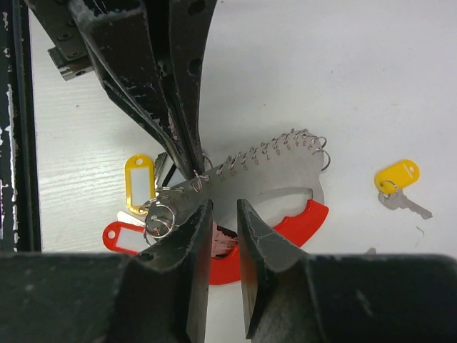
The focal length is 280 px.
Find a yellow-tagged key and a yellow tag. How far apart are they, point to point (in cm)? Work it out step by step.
Yellow-tagged key: at (397, 176), depth ~ 25.0 cm
Yellow tag: at (140, 187), depth ~ 21.9 cm
Offset in the image plane ~ 22.2 cm
Depth offset = 25.0 - 21.9 = 3.1 cm
Straight-line distance = sqrt(offset in the image plane**2 + depth offset**2) = sqrt(22.2**2 + 3.1**2) = 22.4 cm
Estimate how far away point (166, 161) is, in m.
0.227
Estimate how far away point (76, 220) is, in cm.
20.8
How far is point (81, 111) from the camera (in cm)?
22.8
